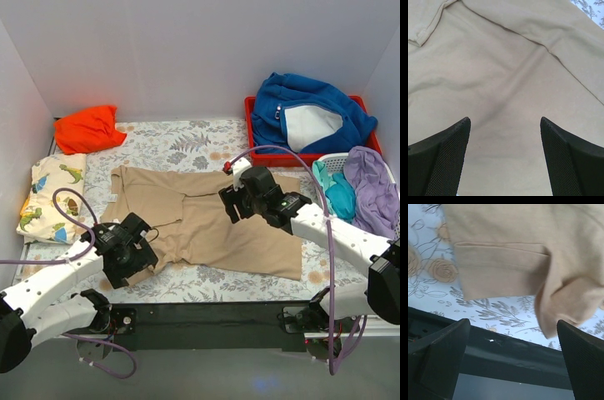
**Question:** camera to the tan shirt at (x=549, y=253) distance pls
(in inches) Return JSON.
**Answer:** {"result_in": 6}

**Question:** The point at (x=489, y=323) — depth, in inches? Return JSON.
**Answer:** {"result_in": 9}

**Question:** Estimate the camera's range to the point at (x=512, y=328). (in inches) Return JSON.
**Answer:** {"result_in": 9}

**Question:** distance from camera to the point at (x=494, y=319), in inches? Return JSON.
**Answer:** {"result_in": 8}

**Question:** The point at (x=480, y=365) vs the point at (x=504, y=327): how much deeper into the scene is the first, in inches? Return JSON.
**Answer:** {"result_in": 2}

**Question:** What is the direct line distance between the tan shirt at (x=549, y=253) and the point at (x=512, y=328), in inches? Return JSON.
**Answer:** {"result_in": 5}

**Question:** How much is the distance from the point at (x=538, y=372) to the point at (x=494, y=319), in inches? Return JSON.
**Answer:** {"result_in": 7}

**Question:** Does the point at (x=557, y=371) lie beyond 9 in of the camera? Return JSON.
**Answer:** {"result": true}

